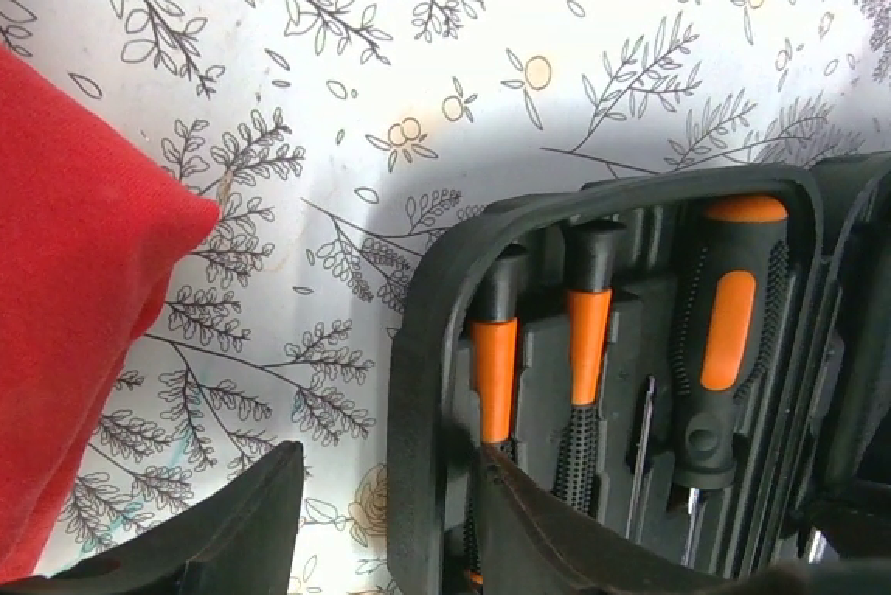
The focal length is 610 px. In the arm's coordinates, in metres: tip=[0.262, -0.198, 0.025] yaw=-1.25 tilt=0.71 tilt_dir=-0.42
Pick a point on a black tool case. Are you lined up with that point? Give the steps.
Black tool case: pixel (815, 407)
Where the gripper would land if it went straight down: (384, 456)
Offset right in the picture: about 0.179 m
Offset up in the picture: about -0.020 m (measured in the arm's xy plane; from this camera angle, the point appears above the landing spot)
Picture right, in the arm's axes = (cos(yaw), sin(yaw)) = (cos(-1.25), sin(-1.25)) = (0.315, -0.949)
Picture up, in the arm's axes = (-sin(yaw), cos(yaw)) = (0.949, 0.315)
Move = offset right * picture right + offset up * picture up = 0.179 * (0.315, -0.949) + (-0.020) * (0.949, 0.315) = (0.037, -0.176) m
Goal = tip + move = (0.262, -0.198) + (0.037, -0.176) = (0.299, -0.374) m
Length of the move = sqrt(0.037^2 + (-0.176)^2) = 0.180 m
Lined up (within 0.02 m)? 0.180 >= 0.02, so no
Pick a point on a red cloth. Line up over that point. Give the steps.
Red cloth: pixel (45, 233)
Where the gripper would land if it went straight down: (384, 456)
Offset right in the picture: about -0.063 m
Offset up in the picture: about 0.060 m
Picture right, in the arm's axes = (cos(yaw), sin(yaw)) = (cos(-1.25), sin(-1.25)) = (0.315, -0.949)
Picture up, in the arm's axes = (-sin(yaw), cos(yaw)) = (0.949, 0.315)
Move = offset right * picture right + offset up * picture up = -0.063 * (0.315, -0.949) + 0.060 * (0.949, 0.315) = (0.037, 0.079) m
Goal = tip + move = (0.262, -0.198) + (0.037, 0.079) = (0.299, -0.119) m
Length of the move = sqrt(0.037^2 + 0.079^2) = 0.087 m
Already lined up (within 0.02 m)? 0.087 >= 0.02, so no
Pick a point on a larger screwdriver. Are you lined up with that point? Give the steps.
Larger screwdriver: pixel (728, 317)
Where the gripper would land if it went straight down: (384, 456)
Offset right in the picture: about 0.107 m
Offset up in the picture: about 0.026 m
Picture right, in the arm's axes = (cos(yaw), sin(yaw)) = (cos(-1.25), sin(-1.25)) = (0.315, -0.949)
Picture up, in the arm's axes = (-sin(yaw), cos(yaw)) = (0.949, 0.315)
Move = offset right * picture right + offset up * picture up = 0.107 * (0.315, -0.949) + 0.026 * (0.949, 0.315) = (0.058, -0.093) m
Goal = tip + move = (0.262, -0.198) + (0.058, -0.093) = (0.320, -0.291) m
Length of the move = sqrt(0.058^2 + (-0.093)^2) = 0.110 m
Lined up (within 0.02 m)? 0.110 >= 0.02, so no
